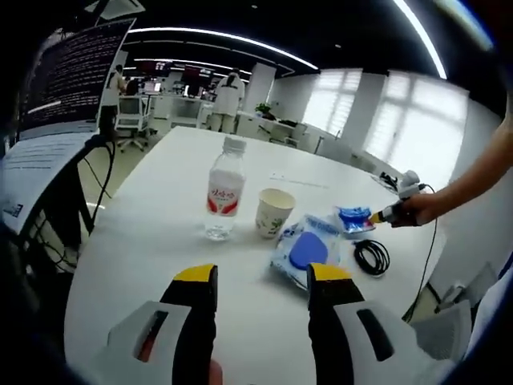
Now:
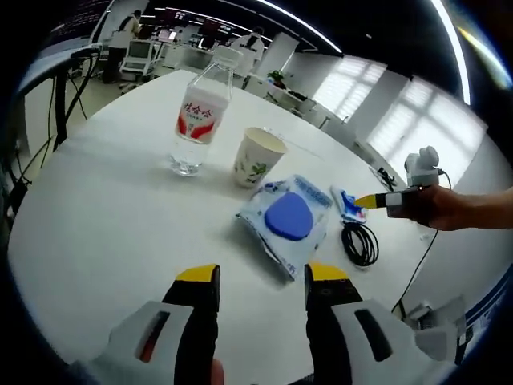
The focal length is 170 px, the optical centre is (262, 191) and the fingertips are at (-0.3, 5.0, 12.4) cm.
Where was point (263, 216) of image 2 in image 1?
[288, 258]
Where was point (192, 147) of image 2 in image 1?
[223, 219]
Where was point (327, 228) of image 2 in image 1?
[340, 252]
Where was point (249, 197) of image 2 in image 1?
[274, 246]
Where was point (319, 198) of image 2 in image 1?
[329, 229]
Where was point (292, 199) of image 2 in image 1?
[307, 237]
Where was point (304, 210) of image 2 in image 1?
[319, 243]
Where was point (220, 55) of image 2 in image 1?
[230, 146]
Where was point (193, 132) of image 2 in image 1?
[223, 210]
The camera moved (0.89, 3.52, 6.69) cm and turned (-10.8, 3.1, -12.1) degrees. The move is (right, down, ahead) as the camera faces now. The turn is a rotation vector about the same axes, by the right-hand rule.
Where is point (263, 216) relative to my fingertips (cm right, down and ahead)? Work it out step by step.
Match in image 1: (288, 258)
Lens distortion: too large to triangulate
Estimated depth: about 23.8 cm
Right of the camera = (x - centre x) * depth / focal length = (263 - 262) * 23.8 / 170 = 0.1 cm
Down from the camera = (y - centre y) * depth / focal length = (216 - 191) * 23.8 / 170 = 3.5 cm
From the fingertips = (right, down, depth) - fingertips = (0.1, 3.5, 23.8) - (-0.3, 5.0, 12.4) = (0.4, -1.5, 11.4) cm
Between the fingers? no
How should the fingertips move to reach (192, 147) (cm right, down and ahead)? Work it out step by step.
Match in image 1: (223, 219)
Lens distortion: too large to triangulate
Estimated depth: about 19.2 cm
Right of the camera: about -8.6 cm
Down from the camera: about -5.5 cm
From the fingertips = (right, down, depth) - fingertips = (-8.6, -5.5, 19.2) - (-0.3, 5.0, 12.4) = (-8.3, -10.5, 6.8) cm
Between the fingers? no
